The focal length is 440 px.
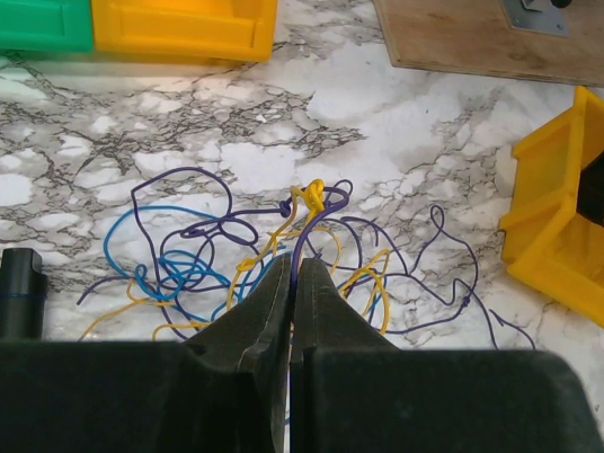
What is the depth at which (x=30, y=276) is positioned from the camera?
234mm

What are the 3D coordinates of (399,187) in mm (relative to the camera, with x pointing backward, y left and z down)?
(-368, -82, -33)

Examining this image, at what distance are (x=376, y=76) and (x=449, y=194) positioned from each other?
0.419ft

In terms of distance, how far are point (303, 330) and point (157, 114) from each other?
26.9cm

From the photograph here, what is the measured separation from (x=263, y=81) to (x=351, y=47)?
0.336ft

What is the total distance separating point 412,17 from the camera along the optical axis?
1.410 ft

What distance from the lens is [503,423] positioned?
0.029 metres

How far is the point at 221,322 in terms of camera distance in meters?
0.091

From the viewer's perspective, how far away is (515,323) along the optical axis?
1.194 ft

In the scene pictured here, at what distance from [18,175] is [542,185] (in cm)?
39.6

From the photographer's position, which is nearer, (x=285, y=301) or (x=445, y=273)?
(x=285, y=301)

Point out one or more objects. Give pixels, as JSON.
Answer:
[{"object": "cables", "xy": [303, 230]}]

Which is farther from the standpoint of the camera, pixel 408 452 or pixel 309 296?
pixel 309 296

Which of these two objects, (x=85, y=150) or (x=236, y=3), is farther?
(x=236, y=3)

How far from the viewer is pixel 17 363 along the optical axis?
3.3cm

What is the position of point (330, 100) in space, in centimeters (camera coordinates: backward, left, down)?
(-37.3, -2.5, -10.7)

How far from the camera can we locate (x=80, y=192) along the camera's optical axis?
0.279 m

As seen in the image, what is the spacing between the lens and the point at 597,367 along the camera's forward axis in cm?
38.0
